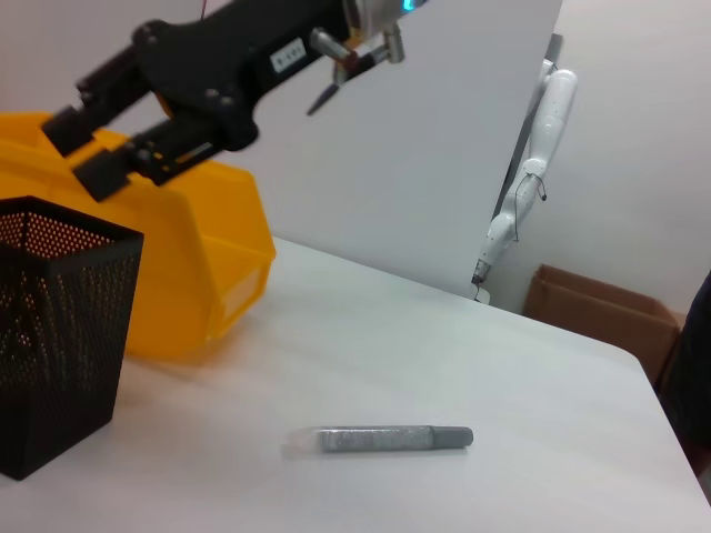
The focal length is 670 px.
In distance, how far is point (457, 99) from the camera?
0.775 m

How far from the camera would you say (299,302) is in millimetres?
640

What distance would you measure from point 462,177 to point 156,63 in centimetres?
52.9

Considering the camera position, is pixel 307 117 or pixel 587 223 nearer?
pixel 307 117

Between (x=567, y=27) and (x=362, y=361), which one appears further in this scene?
(x=567, y=27)

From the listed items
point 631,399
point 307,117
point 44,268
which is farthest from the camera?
point 307,117

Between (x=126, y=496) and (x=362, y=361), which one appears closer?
(x=126, y=496)

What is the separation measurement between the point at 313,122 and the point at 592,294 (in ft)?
6.984

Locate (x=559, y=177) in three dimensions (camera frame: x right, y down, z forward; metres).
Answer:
(0.812, -0.357, 2.617)

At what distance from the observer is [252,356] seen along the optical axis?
50.0cm

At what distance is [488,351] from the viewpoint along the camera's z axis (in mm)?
643

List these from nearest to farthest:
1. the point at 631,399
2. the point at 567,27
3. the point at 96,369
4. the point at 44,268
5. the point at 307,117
the point at 44,268
the point at 96,369
the point at 631,399
the point at 307,117
the point at 567,27

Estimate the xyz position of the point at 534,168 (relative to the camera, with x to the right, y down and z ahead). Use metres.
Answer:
(0.586, -0.319, 2.133)

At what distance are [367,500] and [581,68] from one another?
243.8 centimetres

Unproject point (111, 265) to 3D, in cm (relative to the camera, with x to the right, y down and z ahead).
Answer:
(-11.3, -0.2, 32.5)

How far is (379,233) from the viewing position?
836 millimetres

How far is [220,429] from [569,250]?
248.6cm

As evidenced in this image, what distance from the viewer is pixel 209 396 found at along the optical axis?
1.407 feet

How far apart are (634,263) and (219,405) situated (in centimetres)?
253.9

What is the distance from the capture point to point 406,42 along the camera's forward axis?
0.768m

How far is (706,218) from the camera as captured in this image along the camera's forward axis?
2.568 meters

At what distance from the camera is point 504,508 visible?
0.396m
